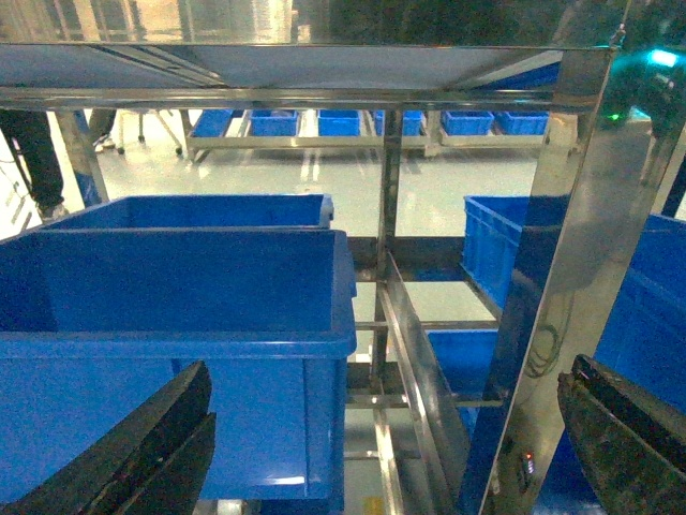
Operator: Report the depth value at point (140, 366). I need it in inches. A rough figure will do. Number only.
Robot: 13
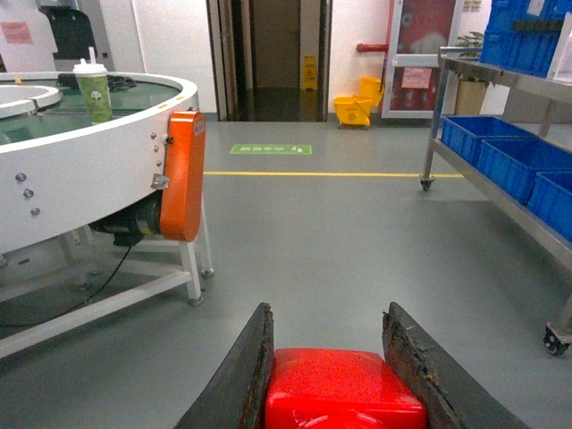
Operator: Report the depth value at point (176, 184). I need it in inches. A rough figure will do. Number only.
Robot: 47
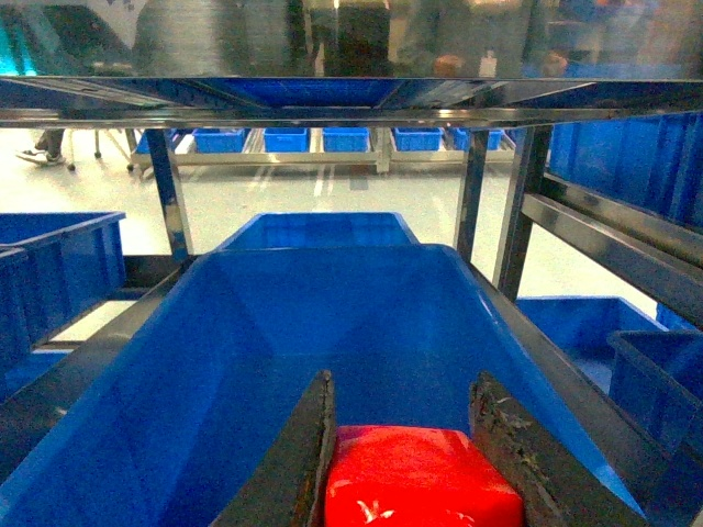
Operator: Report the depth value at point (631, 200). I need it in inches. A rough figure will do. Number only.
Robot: 28
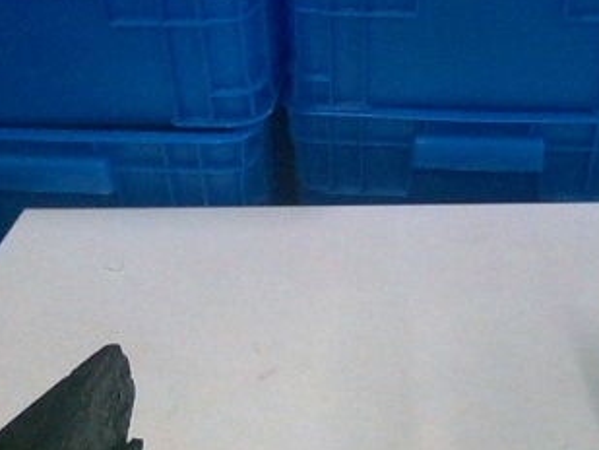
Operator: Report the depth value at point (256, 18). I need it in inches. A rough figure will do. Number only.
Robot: 22
